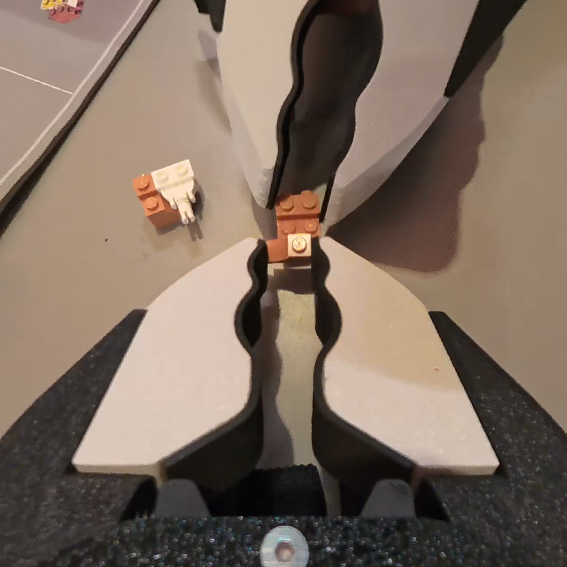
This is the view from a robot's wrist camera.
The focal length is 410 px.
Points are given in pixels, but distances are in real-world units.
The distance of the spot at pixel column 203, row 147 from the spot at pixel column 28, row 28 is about 0.117 m.
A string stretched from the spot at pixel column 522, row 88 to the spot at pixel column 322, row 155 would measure 0.095 m.
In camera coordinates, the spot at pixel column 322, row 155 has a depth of 0.176 m.
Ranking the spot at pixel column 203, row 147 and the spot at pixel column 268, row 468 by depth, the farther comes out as the spot at pixel column 203, row 147.
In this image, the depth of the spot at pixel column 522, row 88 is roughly 0.177 m.
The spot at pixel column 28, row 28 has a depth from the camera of 0.205 m.
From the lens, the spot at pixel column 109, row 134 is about 0.187 m away.
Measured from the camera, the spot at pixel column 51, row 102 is 0.190 m away.
